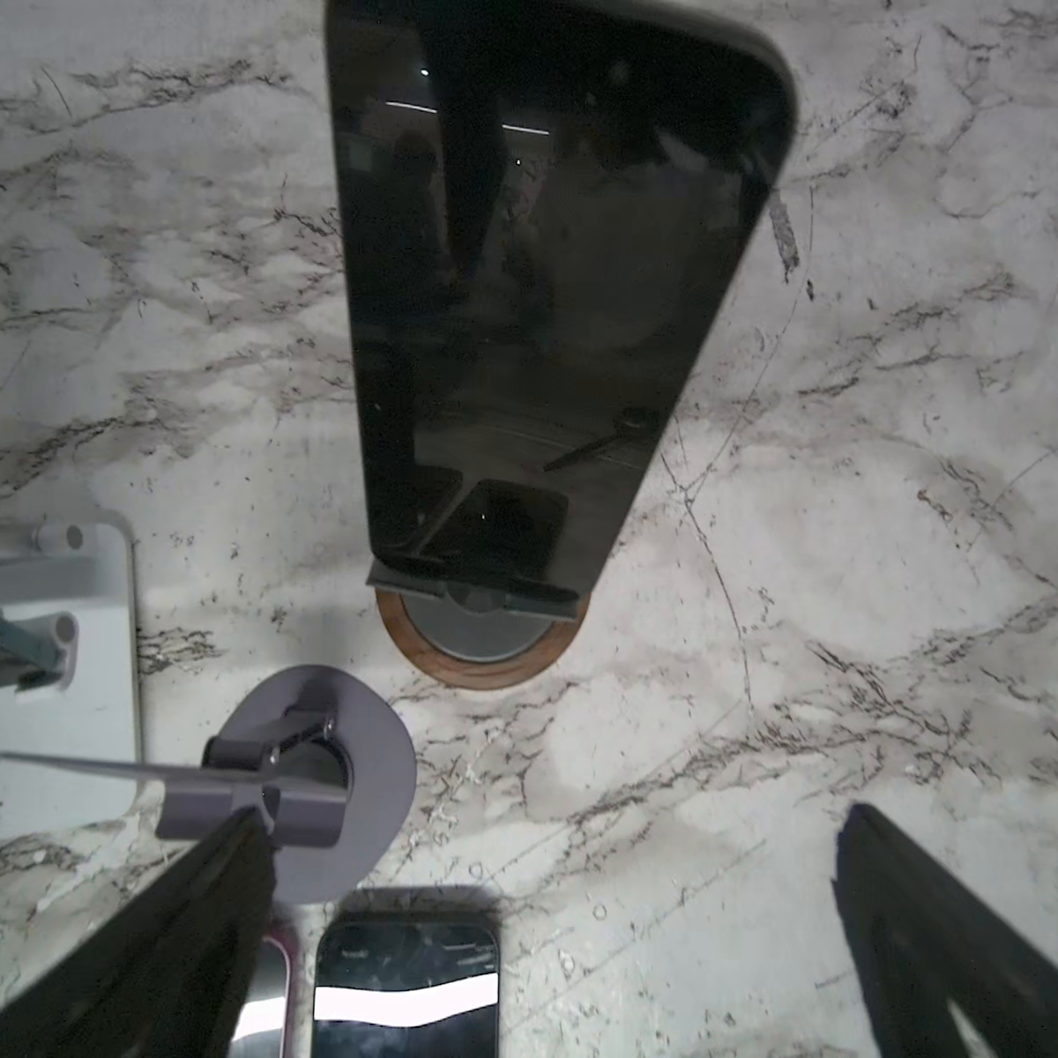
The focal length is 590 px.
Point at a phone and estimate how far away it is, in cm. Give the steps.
Position in the image: (408, 975)
Edge pixels: (315, 987), (498, 987)
Size in the image = 498 − 315 = 183 px
Real size ≈ 7.2 cm
Distance = focal length × real size ÷ size in the image = 590 × 7.2 ÷ 183 = 23.2 cm
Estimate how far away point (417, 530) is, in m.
0.174
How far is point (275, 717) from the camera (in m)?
0.249
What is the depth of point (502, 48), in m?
0.084
